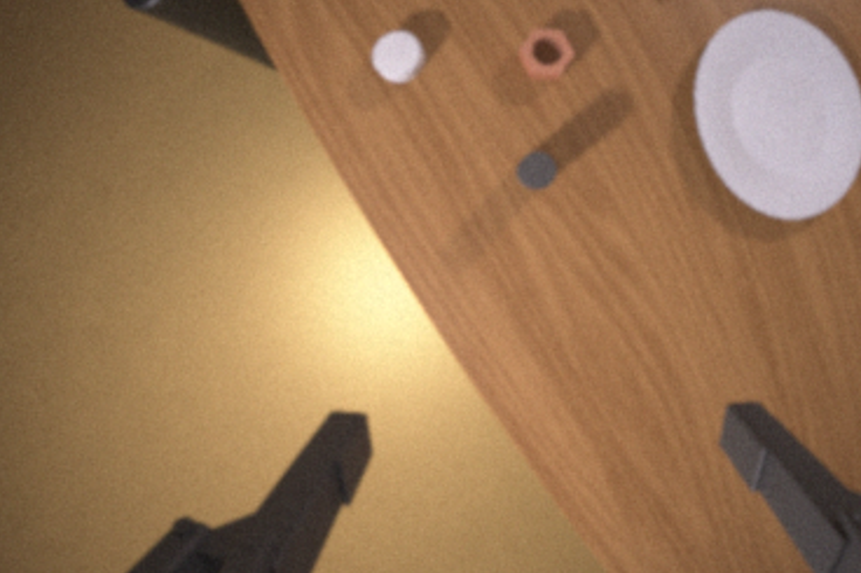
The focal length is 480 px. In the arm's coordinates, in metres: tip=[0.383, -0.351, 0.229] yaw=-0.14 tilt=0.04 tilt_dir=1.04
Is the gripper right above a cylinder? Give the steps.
Cylinder: at (536, 171)
Spot straight below the gripper: (516, 257)
Gap right in the image ≈ 0.014 m
Gap up in the image ≈ 0.072 m
Image right, in the arm's axes = (cos(yaw), sin(yaw)) = (cos(-0.14), sin(-0.14)) = (0.990, -0.140)
Image up, in the arm's axes = (-sin(yaw), cos(yaw)) = (0.140, 0.990)
Move = gap right * image right + gap up * image up = 0.014 * (0.990, -0.140) + 0.072 * (0.140, 0.990) = (0.024, 0.069) m
New position = tip + move = (0.383, -0.351) + (0.024, 0.069) = (0.407, -0.282) m
Length of the move = sqrt(0.024^2 + 0.069^2) = 0.073 m
Lined up (within 0.02 m)? 0.073 >= 0.02, so no
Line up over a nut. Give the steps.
Nut: at (546, 40)
Spot straight below the gripper: (516, 257)
Gap right in the image ≈ 0.026 m
Gap up in the image ≈ 0.185 m
Image right, in the arm's axes = (cos(yaw), sin(yaw)) = (cos(-0.14), sin(-0.14)) = (0.990, -0.140)
Image up, in the arm's axes = (-sin(yaw), cos(yaw)) = (0.140, 0.990)
Move = gap right * image right + gap up * image up = 0.026 * (0.990, -0.140) + 0.185 * (0.140, 0.990) = (0.052, 0.180) m
New position = tip + move = (0.383, -0.351) + (0.052, 0.180) = (0.435, -0.171) m
Length of the move = sqrt(0.052^2 + 0.180^2) = 0.187 m
Lined up already (within 0.02 m)? 0.187 >= 0.02, so no
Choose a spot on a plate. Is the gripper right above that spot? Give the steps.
Plate: at (780, 113)
Spot straight below the gripper: (516, 257)
Gap right in the image ≈ 0.248 m
Gap up in the image ≈ 0.138 m
Image right, in the arm's axes = (cos(yaw), sin(yaw)) = (cos(-0.14), sin(-0.14)) = (0.990, -0.140)
Image up, in the arm's axes = (-sin(yaw), cos(yaw)) = (0.140, 0.990)
Move = gap right * image right + gap up * image up = 0.248 * (0.990, -0.140) + 0.138 * (0.140, 0.990) = (0.265, 0.102) m
New position = tip + move = (0.383, -0.351) + (0.265, 0.102) = (0.648, -0.249) m
Length of the move = sqrt(0.265^2 + 0.102^2) = 0.284 m
Lined up (within 0.02 m)? 0.284 >= 0.02, so no
